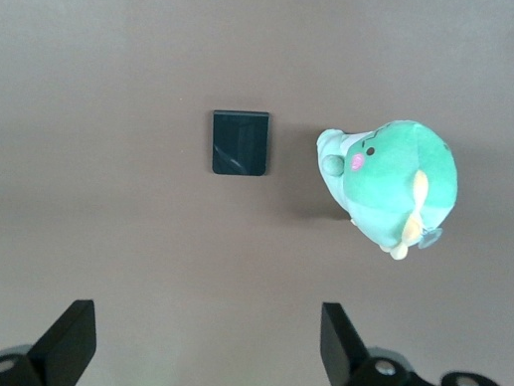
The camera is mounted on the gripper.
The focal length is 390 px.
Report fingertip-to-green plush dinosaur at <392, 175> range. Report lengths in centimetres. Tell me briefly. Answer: About 24.2 centimeters straight-line.
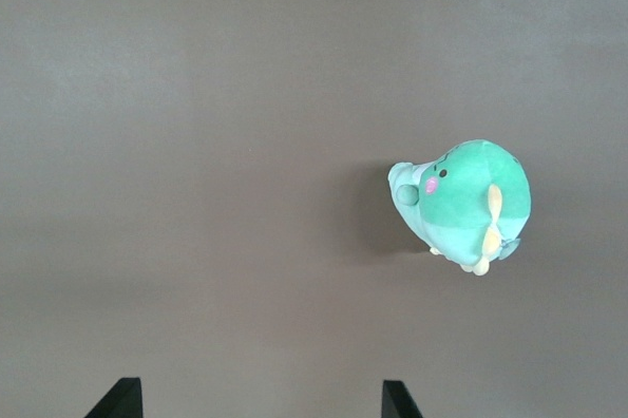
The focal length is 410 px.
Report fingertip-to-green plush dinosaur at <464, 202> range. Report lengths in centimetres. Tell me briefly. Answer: About 29.6 centimeters straight-line.
